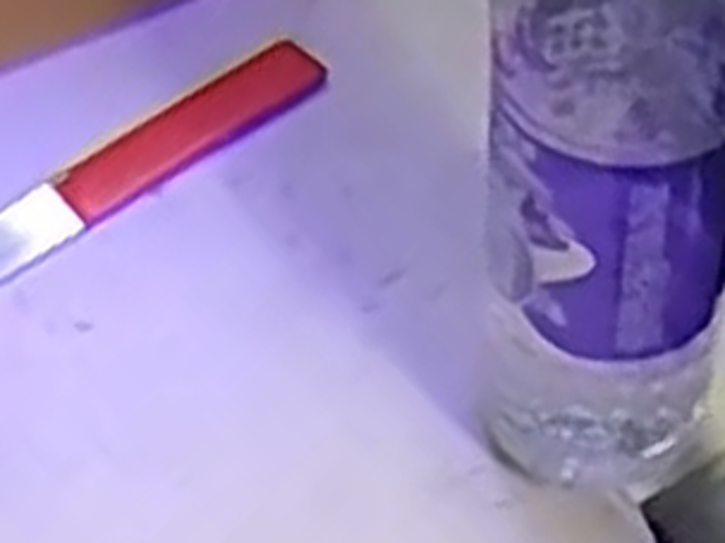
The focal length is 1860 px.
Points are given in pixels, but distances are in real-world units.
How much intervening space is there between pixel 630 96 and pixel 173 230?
0.198 m

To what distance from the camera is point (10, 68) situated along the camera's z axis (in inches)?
23.96

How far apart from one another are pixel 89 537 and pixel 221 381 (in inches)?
2.38

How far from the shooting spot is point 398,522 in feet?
1.646

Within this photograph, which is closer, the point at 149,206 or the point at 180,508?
the point at 180,508

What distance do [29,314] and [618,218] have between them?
0.673 feet

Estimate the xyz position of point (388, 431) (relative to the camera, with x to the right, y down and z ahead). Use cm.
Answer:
(0.7, 4.4, 52.1)

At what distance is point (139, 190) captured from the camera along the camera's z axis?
57.9 centimetres

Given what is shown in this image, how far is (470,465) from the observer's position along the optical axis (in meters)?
0.514

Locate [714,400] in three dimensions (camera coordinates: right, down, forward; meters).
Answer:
(0.097, 0.036, 0.513)

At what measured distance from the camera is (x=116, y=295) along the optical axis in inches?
22.00

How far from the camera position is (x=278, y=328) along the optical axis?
1.794 feet

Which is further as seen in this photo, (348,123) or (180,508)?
(348,123)

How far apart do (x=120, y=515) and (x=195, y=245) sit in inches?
3.73

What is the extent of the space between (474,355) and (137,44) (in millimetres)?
166

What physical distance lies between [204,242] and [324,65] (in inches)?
3.19

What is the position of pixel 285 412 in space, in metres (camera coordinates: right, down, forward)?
(-0.021, 0.039, 0.528)

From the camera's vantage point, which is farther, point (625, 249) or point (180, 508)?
point (180, 508)

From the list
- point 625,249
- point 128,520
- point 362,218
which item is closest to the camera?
point 625,249

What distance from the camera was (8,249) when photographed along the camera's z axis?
566 mm

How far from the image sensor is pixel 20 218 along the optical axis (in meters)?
0.572

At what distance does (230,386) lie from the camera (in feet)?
1.756

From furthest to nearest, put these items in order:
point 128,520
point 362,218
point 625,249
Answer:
point 362,218
point 128,520
point 625,249
